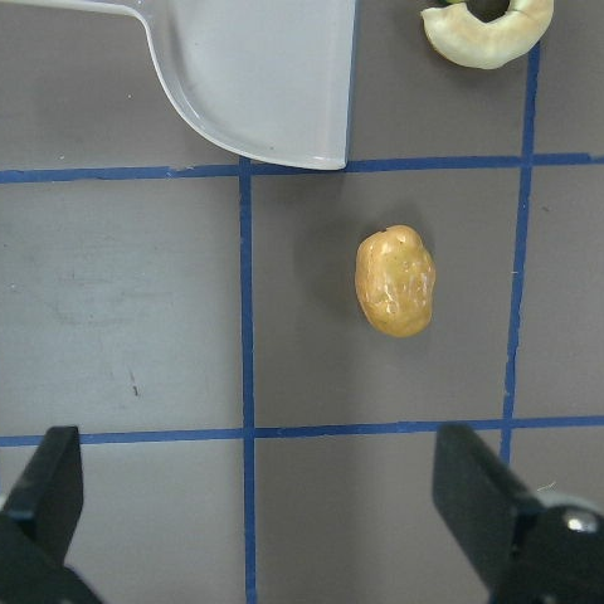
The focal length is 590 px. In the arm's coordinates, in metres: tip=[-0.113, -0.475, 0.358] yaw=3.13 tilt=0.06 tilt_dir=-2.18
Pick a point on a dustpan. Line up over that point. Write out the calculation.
Dustpan: at (253, 72)
Where the gripper would land: (225, 278)
Offset right in the image ≈ 0.025 m
Offset up in the image ≈ 0.170 m
Image right, in the arm's axes = (cos(yaw), sin(yaw)) = (cos(3.13), sin(3.13)) = (-1.000, 0.012)
Image up, in the arm's axes = (-sin(yaw), cos(yaw)) = (-0.012, -1.000)
Move = offset right * image right + offset up * image up = 0.025 * (-1.000, 0.012) + 0.170 * (-0.012, -1.000) = (-0.027, -0.170) m
New position = tip + move = (-0.113, -0.475) + (-0.027, -0.170) = (-0.140, -0.645) m
Length of the move = sqrt((-0.027)^2 + (-0.170)^2) = 0.172 m
Lined up before moving (within 0.02 m)? 0.172 >= 0.02, so no
